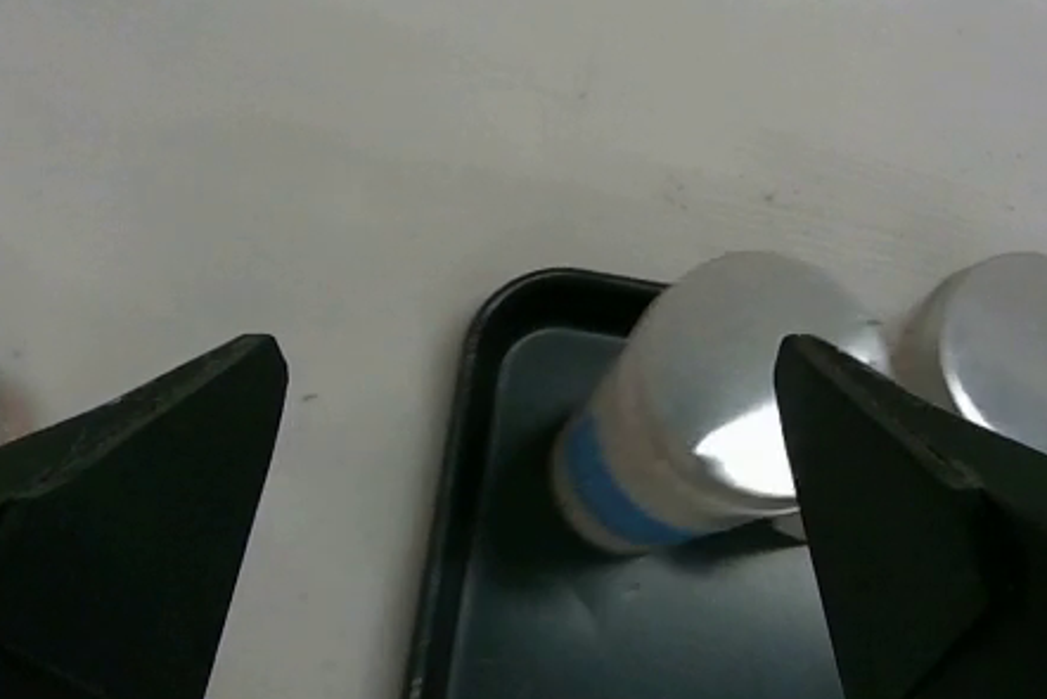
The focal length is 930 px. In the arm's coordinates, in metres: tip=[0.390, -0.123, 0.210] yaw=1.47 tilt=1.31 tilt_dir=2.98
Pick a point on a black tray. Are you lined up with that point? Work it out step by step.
Black tray: pixel (576, 678)
Going straight down, the gripper lands at: (441, 517)
Error right in the picture: about 0.050 m
Error up in the picture: about -0.049 m
Picture right, in the arm's axes = (cos(yaw), sin(yaw)) = (cos(1.47), sin(1.47)) = (0.101, 0.995)
Picture up, in the arm's axes = (-sin(yaw), cos(yaw)) = (-0.995, 0.101)
Move = error right * picture right + error up * picture up = 0.050 * (0.101, 0.995) + (-0.049) * (-0.995, 0.101) = (0.054, 0.045) m
New position = tip + move = (0.390, -0.123) + (0.054, 0.045) = (0.444, -0.078) m
Length of the move = sqrt(0.054^2 + 0.045^2) = 0.070 m
Lined up (within 0.02 m)? 0.070 >= 0.02, so no
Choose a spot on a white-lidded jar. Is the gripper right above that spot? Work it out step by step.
White-lidded jar: pixel (671, 456)
Going straight down, the gripper lands at: (441, 517)
Error right in the picture: about 0.041 m
Error up in the picture: about -0.003 m
Picture right, in the arm's axes = (cos(yaw), sin(yaw)) = (cos(1.47), sin(1.47)) = (0.101, 0.995)
Picture up, in the arm's axes = (-sin(yaw), cos(yaw)) = (-0.995, 0.101)
Move = error right * picture right + error up * picture up = 0.041 * (0.101, 0.995) + (-0.003) * (-0.995, 0.101) = (0.007, 0.040) m
New position = tip + move = (0.390, -0.123) + (0.007, 0.040) = (0.397, -0.083) m
Length of the move = sqrt(0.007^2 + 0.040^2) = 0.041 m
Lined up (within 0.02 m)? 0.041 >= 0.02, so no
